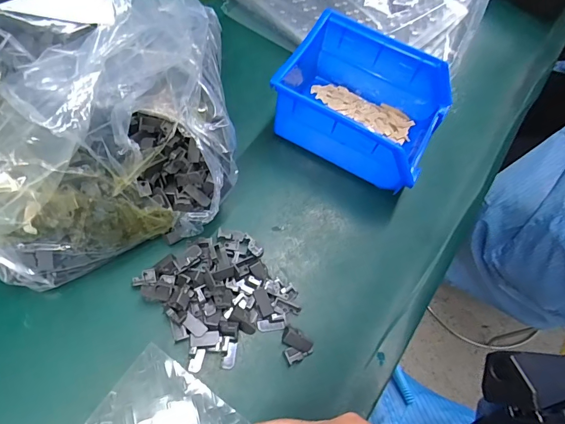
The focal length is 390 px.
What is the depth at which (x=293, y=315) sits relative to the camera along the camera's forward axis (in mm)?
304

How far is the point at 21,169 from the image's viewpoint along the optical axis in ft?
0.751

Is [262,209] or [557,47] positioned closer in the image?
[262,209]

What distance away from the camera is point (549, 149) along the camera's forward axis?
0.628 metres

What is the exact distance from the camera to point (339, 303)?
314 millimetres

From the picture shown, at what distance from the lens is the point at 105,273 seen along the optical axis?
11.67 inches

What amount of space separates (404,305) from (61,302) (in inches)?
10.36

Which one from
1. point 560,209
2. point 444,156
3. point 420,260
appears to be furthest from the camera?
point 560,209

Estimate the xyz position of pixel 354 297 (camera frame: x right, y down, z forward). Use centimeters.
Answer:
(5.6, 6.8, 31.7)

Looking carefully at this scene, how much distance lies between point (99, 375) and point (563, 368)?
30.3 centimetres

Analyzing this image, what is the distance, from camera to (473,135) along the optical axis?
408 mm

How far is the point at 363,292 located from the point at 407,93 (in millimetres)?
192

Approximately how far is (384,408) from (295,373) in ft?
0.573

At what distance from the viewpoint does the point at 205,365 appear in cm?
27.9

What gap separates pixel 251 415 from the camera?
0.268m

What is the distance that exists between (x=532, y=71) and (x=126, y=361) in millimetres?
506

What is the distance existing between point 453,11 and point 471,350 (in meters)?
0.920

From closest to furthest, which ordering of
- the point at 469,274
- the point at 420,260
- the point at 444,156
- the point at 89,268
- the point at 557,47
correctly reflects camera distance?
1. the point at 89,268
2. the point at 420,260
3. the point at 444,156
4. the point at 557,47
5. the point at 469,274

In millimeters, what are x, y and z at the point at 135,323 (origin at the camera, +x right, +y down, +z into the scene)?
(-109, 83, 282)

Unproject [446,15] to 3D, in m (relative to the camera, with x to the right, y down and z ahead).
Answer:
(0.183, -0.223, 0.460)

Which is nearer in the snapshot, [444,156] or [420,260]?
[420,260]

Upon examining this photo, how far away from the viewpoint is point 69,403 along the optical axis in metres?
0.258

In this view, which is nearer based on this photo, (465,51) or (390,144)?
(390,144)
